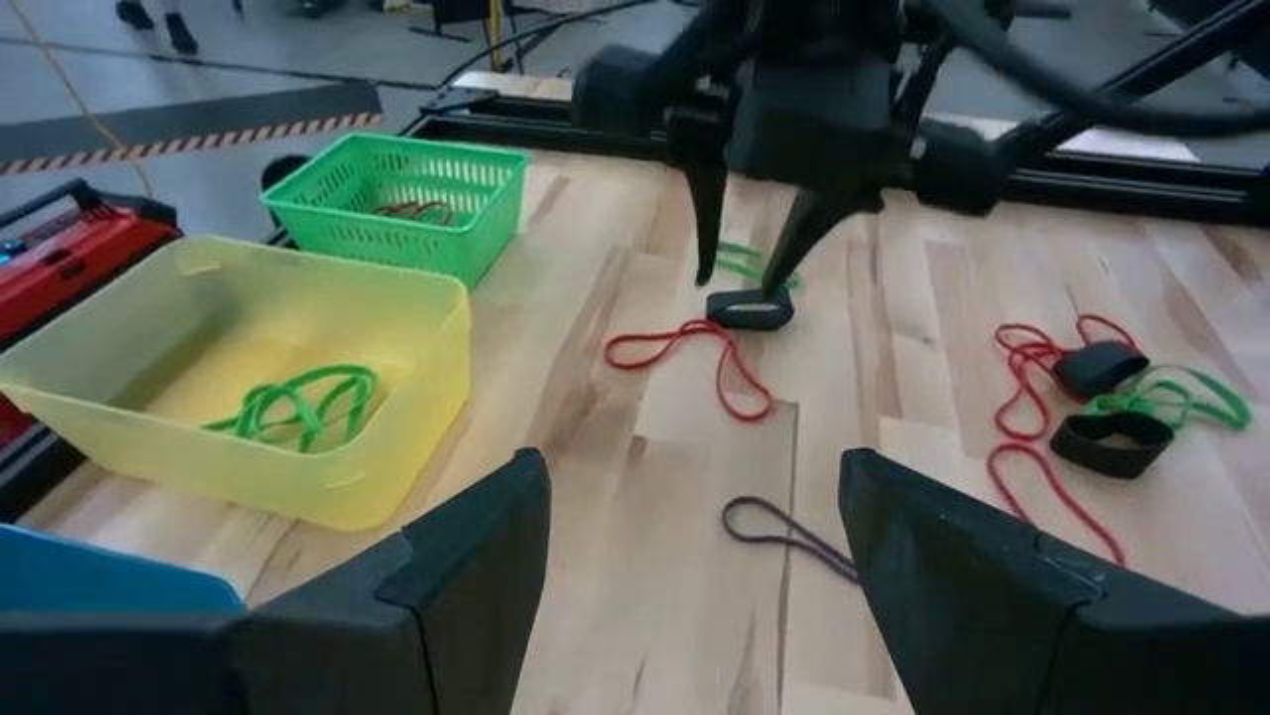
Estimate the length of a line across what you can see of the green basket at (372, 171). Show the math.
Physical size ≈ 16.1 cm
Opposite edges: (278, 183), (517, 223)
Size in the image = √((517 - 278)² + (223 - 183)²) = 242 px
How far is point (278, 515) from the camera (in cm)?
30.5
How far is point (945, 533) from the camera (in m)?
0.08
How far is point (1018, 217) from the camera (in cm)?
51.8
